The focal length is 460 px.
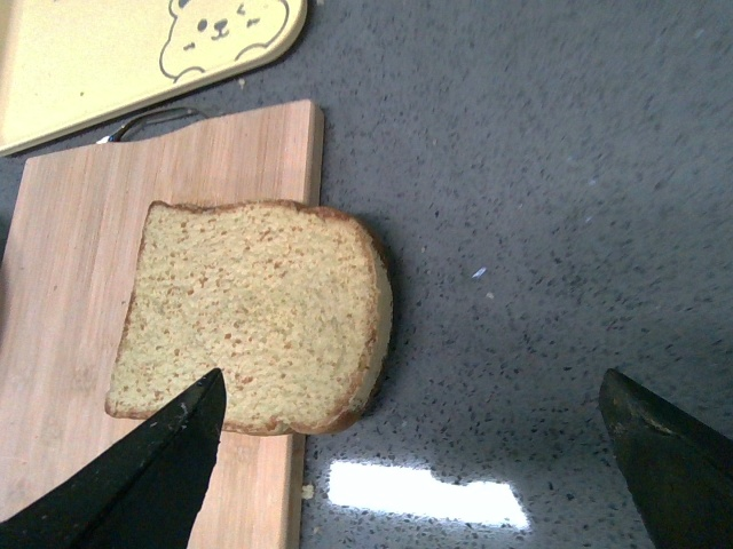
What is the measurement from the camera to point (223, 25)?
0.309m

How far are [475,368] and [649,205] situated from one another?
0.102 meters

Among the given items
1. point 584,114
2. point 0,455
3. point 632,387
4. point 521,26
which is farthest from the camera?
point 0,455

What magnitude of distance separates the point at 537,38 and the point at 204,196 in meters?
0.197

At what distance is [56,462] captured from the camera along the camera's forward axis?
0.833 feet

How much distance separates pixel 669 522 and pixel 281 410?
0.476 feet

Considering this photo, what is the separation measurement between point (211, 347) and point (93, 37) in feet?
1.016

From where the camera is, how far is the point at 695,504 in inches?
2.97

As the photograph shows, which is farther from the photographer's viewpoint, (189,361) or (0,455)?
(0,455)

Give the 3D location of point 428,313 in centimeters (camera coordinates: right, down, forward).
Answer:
(2.9, 1.6, 21.5)

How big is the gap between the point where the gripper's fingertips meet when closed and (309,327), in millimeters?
103

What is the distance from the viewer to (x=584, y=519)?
174 mm

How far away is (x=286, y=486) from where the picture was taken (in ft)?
0.672

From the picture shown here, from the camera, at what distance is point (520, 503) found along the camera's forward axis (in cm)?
18.4

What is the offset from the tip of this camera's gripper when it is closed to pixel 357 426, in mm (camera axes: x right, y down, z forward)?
(-12, 46, 115)

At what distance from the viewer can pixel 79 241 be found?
0.291 m

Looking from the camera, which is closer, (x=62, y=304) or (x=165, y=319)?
(x=165, y=319)

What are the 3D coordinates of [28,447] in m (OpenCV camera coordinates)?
(-0.199, 0.099, 0.265)

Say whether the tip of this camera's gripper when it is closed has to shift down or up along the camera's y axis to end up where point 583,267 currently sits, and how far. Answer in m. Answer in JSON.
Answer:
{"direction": "up", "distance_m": 0.028}

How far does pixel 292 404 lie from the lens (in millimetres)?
192

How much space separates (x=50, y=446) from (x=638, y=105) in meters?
0.354

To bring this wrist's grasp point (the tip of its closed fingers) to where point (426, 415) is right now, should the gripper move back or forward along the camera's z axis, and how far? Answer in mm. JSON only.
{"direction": "forward", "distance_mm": 104}

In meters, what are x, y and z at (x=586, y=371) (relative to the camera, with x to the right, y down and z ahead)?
(0.090, 0.037, 0.186)

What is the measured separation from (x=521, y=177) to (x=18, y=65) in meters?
0.440

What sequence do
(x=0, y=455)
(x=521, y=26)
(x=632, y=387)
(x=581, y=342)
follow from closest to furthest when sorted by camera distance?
(x=632, y=387) < (x=581, y=342) < (x=521, y=26) < (x=0, y=455)

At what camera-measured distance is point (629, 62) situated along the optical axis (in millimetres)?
210

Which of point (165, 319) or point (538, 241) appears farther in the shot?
point (165, 319)
